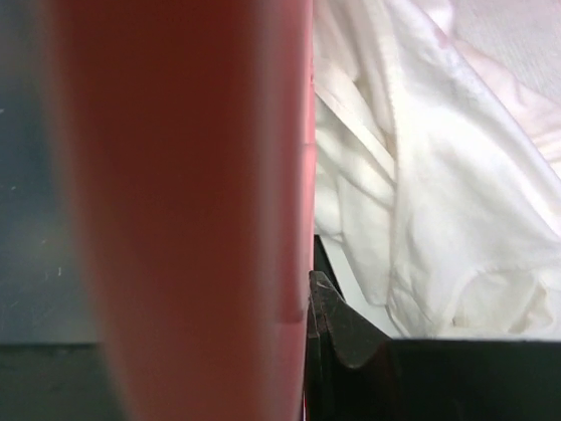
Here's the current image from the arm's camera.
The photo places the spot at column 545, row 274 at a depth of 349 millimeters.
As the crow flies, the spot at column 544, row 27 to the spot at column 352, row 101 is 202 millimeters.
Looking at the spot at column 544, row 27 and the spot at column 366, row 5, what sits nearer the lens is the spot at column 366, row 5.
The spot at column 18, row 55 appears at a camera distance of 433 millimeters.
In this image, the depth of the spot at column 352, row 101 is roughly 301 millimeters.
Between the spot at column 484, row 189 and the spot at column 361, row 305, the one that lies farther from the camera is the spot at column 361, row 305.
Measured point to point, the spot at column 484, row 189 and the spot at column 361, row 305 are 156 millimeters apart.
